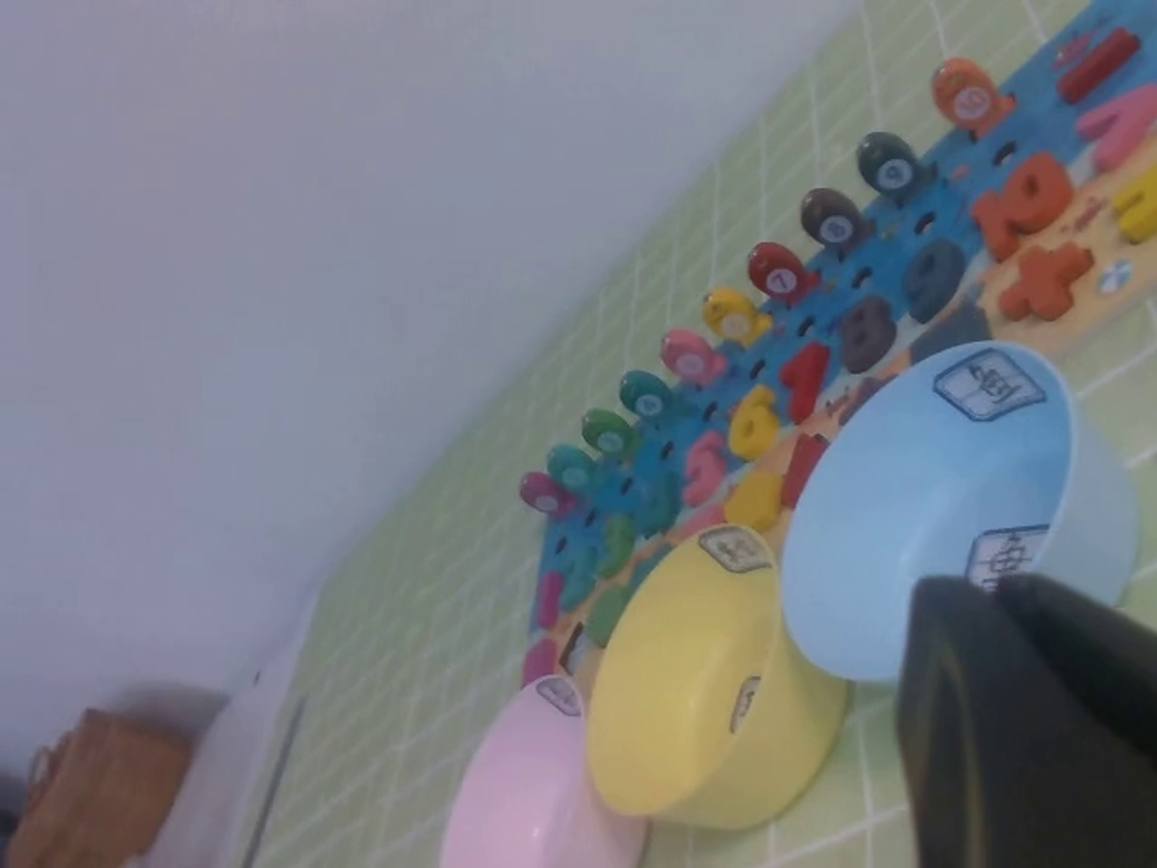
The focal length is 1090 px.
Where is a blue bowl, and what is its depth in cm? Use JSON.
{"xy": [904, 490], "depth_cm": 40.5}
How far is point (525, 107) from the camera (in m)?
0.823
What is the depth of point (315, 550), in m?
1.173
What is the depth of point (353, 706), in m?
0.952
